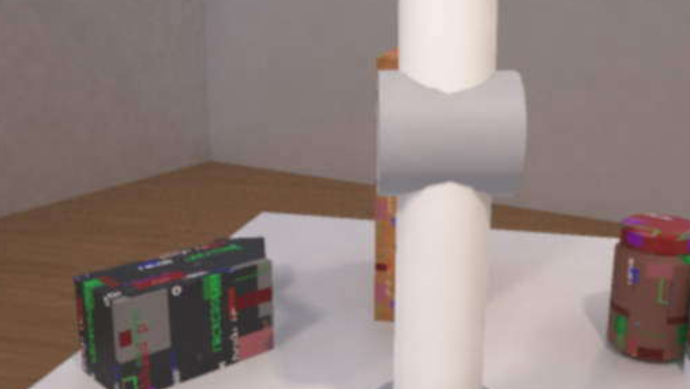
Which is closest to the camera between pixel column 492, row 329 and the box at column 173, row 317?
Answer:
the box at column 173, row 317
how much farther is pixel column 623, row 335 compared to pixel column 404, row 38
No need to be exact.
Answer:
18 centimeters
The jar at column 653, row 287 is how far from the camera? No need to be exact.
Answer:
56 centimeters
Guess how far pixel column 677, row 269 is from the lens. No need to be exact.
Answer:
55 centimeters
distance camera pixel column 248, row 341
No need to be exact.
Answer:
58 centimeters
